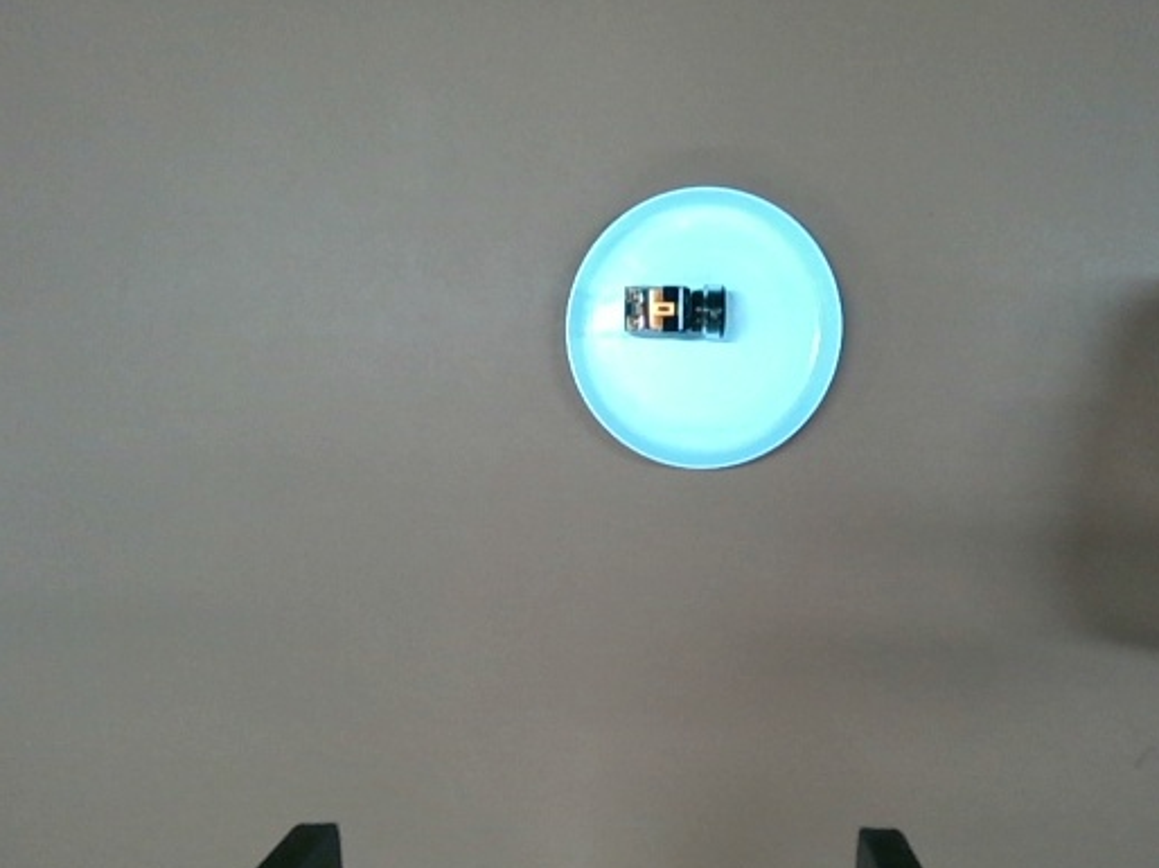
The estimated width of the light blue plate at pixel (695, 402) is 18.5 centimetres.
